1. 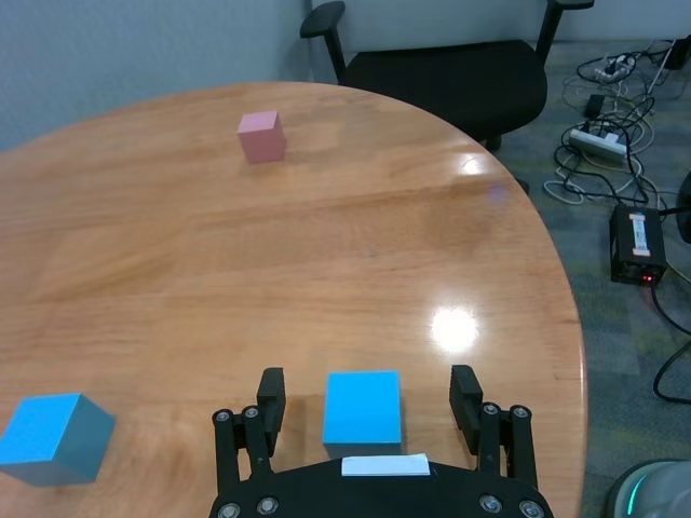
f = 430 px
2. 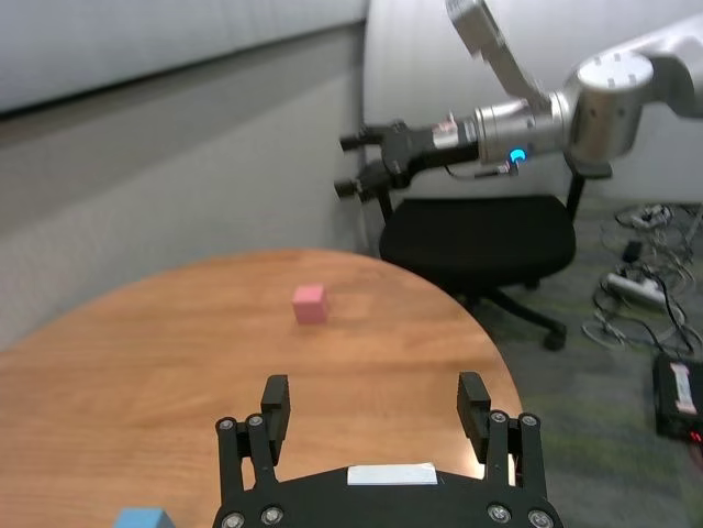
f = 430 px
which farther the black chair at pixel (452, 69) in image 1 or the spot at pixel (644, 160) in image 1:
spot at pixel (644, 160) in image 1
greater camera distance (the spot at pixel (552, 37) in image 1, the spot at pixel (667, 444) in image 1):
spot at pixel (552, 37) in image 1
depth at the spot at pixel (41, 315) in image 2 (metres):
0.557
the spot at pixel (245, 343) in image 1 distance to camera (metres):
0.233
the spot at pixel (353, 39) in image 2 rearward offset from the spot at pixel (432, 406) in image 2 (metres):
1.029
